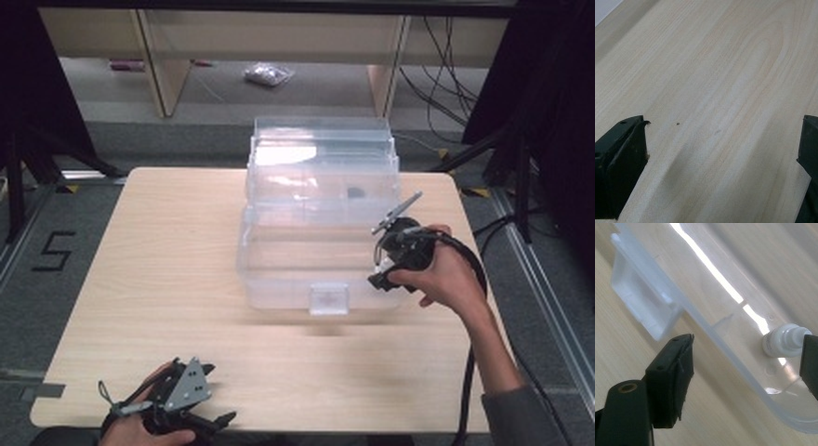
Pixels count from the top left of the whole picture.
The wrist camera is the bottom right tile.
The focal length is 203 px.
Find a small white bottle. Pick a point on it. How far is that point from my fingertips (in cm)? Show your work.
Where the fingertips would meet: pixel (744, 346), depth ≈ 11.2 cm
Small white bottle: pixel (784, 339), depth ≈ 17.7 cm
Forward = object depth - fingertip depth = 17.7 - 11.2 = 6.5 cm
Right of the fingertips ≈ 4.1 cm
Down from the fingertips ≈ -0.2 cm
Distance = √(forward² + right² + down²) = √(6.5² + 4.1² + (-0.2)²) = 7.7 cm
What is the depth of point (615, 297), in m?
0.227
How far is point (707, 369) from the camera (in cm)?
22.4
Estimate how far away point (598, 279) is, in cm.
22.9
